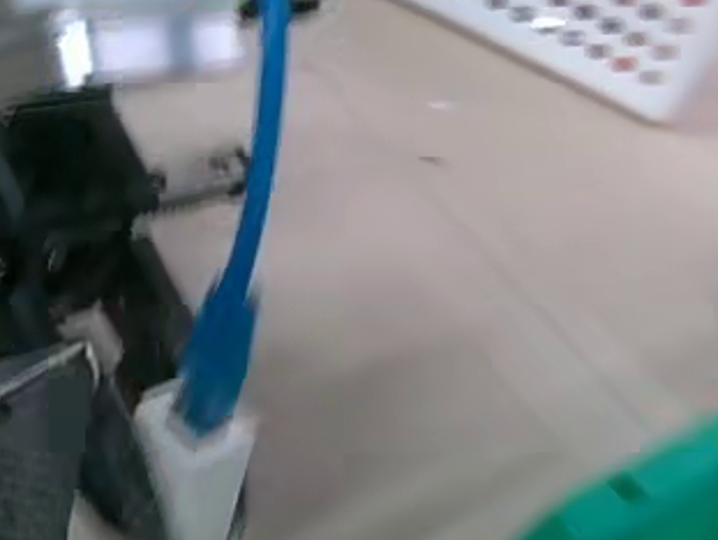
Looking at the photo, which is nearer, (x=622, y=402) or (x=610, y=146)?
(x=622, y=402)

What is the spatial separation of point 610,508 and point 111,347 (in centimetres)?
14.8

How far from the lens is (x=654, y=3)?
43.3 cm

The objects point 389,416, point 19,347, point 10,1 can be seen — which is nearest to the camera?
point 10,1

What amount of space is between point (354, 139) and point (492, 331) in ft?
0.36

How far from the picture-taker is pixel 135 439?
19.1cm

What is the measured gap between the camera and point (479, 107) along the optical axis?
43.6 cm

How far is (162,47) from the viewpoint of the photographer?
164mm

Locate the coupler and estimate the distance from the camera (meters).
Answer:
[192,465], 0.185 meters

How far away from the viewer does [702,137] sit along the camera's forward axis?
477 mm

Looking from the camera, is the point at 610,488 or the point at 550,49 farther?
the point at 550,49

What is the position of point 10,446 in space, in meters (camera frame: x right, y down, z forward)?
(-0.030, 0.015, 0.078)

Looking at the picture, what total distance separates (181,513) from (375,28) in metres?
0.33

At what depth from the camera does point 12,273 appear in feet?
0.64

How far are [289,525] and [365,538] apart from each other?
0.070 ft

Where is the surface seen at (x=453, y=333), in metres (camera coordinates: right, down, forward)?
(0.033, 0.022, 0.321)

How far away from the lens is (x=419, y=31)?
1.562 ft

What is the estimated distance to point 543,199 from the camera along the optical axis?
0.40 m
